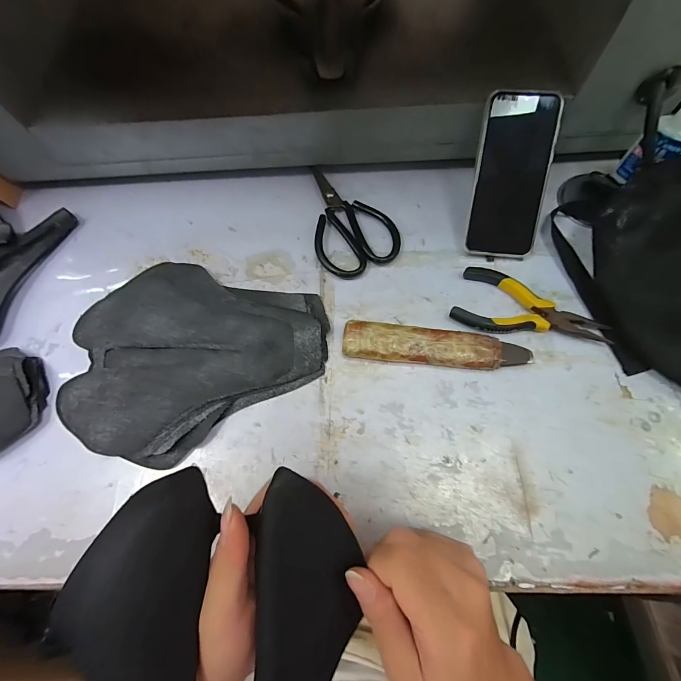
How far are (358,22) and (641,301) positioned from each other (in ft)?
1.44

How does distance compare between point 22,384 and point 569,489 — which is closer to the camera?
point 569,489

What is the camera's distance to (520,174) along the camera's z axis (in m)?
0.37

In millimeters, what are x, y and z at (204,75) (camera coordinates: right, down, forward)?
(-166, -323, 417)

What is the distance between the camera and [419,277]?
399 mm

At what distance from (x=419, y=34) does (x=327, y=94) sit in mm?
134

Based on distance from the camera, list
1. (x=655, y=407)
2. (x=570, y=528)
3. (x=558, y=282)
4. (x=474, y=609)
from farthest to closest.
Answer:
(x=558, y=282) → (x=655, y=407) → (x=570, y=528) → (x=474, y=609)

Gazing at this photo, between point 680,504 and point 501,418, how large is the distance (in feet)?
0.53

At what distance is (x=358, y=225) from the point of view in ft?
1.39

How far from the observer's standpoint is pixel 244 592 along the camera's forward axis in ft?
0.65

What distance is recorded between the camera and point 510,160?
1.223 feet

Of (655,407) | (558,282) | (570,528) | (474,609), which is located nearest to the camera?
(474,609)

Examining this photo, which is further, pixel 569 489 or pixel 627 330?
pixel 627 330

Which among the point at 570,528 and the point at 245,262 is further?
the point at 245,262

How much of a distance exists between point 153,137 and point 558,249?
0.49 m

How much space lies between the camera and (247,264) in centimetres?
41.7

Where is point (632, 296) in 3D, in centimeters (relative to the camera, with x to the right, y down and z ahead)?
(28.7, -4.3, 33.5)

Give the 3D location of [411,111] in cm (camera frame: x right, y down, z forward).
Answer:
(7.7, -24.9, 37.3)

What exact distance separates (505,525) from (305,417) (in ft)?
0.68

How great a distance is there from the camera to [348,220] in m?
0.42

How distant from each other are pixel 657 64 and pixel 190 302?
0.54m

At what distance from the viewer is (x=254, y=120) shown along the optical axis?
1.264 feet

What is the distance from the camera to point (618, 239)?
0.34 meters
